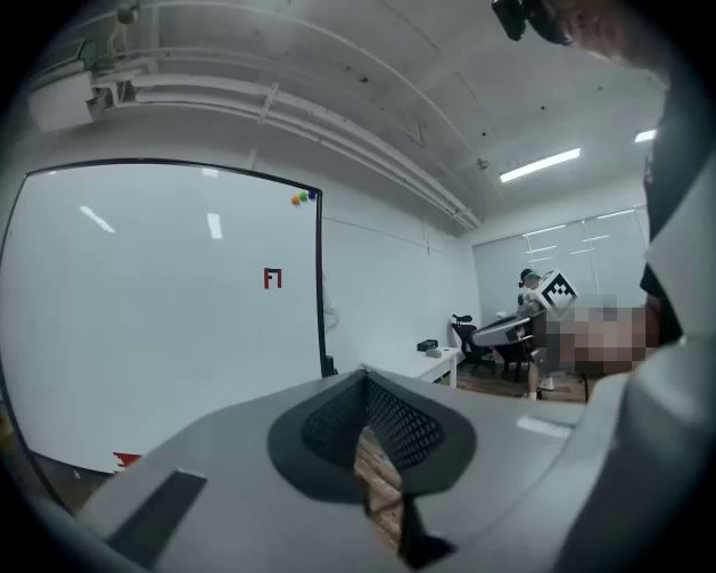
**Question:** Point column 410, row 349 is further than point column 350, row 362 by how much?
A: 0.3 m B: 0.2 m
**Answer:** A

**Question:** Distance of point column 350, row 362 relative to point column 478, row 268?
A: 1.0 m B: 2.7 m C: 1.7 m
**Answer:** B

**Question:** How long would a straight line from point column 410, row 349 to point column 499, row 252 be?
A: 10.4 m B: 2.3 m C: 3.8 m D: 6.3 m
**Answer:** B

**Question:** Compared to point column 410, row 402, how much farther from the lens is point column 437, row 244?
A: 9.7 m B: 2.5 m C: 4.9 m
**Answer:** B

